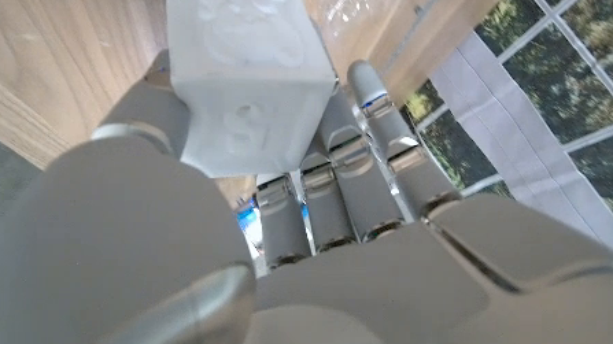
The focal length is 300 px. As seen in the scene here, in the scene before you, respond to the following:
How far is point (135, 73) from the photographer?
0.218 m

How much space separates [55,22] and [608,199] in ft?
2.638

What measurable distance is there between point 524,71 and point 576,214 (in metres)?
0.281

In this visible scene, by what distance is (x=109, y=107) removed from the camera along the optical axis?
0.231m

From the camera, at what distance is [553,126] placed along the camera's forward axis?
1.975 feet

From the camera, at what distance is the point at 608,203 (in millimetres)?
578

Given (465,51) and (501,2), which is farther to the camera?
(465,51)

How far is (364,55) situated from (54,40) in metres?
0.362

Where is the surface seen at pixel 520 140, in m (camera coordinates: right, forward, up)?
(0.451, 0.666, 0.061)

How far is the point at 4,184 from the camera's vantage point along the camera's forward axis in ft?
2.766

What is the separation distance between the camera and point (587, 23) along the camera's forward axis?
0.501 metres

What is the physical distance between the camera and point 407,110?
90.0 centimetres

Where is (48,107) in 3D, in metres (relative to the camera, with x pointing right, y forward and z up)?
(-0.174, 0.198, 0.040)

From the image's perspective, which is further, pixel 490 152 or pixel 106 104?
pixel 490 152

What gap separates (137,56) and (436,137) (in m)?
0.801

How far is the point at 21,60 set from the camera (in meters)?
0.163

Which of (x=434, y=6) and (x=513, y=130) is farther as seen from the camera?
(x=513, y=130)
